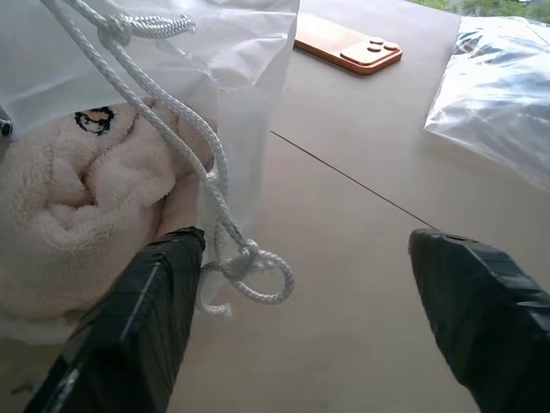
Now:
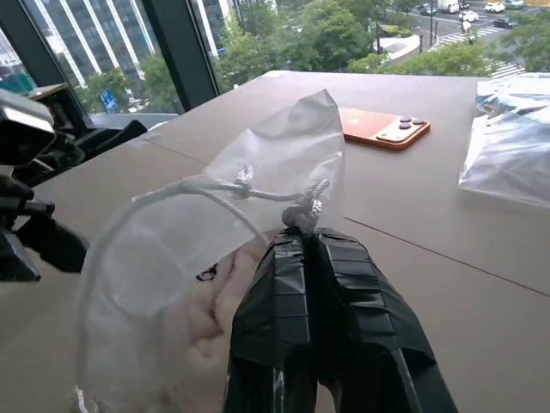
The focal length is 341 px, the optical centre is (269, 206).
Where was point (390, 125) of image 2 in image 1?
[358, 43]
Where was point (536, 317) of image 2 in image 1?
hidden
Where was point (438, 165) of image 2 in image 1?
[404, 100]
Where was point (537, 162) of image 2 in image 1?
[516, 115]
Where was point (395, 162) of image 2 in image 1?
[356, 87]
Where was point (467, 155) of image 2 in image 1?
[439, 94]
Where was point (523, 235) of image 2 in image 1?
[484, 195]
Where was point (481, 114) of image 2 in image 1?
[460, 52]
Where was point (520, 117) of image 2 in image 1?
[506, 61]
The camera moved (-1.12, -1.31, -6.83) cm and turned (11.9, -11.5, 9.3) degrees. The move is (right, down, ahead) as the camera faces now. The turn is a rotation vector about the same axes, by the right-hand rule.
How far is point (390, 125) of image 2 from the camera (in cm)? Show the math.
Same point in image 1: (358, 43)
Lens distortion: small
Corrected for the turn = (358, 43) rotated by (-11.9, 11.5, -9.3) degrees = (403, 98)
Parallax in y = 98 - 125 = -27 px
Pixels from centre = 98 - 206 = -108 px
Depth = (focal length * move down - pixels from centre * move ahead) / parallax = (341 * (-1.31) - (-108) * (-6.83)) / (-27) = (-446.71 - 737.64) / (-27) = -1184.35 / (-27) = 43.9 cm
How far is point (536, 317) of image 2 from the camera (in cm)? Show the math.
Same point in image 1: hidden, so can't triangulate
Depth: about 20.6 cm
